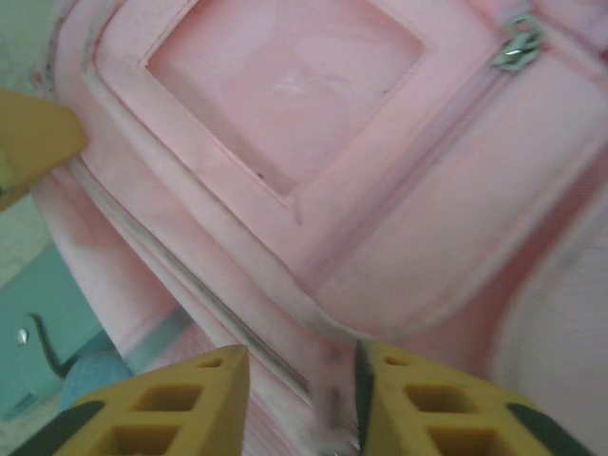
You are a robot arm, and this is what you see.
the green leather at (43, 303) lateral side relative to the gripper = Left.
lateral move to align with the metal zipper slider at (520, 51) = 6.3 centimeters to the right.
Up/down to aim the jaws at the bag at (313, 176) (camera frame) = Up.
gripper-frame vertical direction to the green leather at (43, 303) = Down.
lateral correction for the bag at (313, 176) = 0.3 centimeters to the right.
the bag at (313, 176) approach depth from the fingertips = 5.1 centimeters.
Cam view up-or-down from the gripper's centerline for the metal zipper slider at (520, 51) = Up.
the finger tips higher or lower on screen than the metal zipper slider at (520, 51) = Lower.
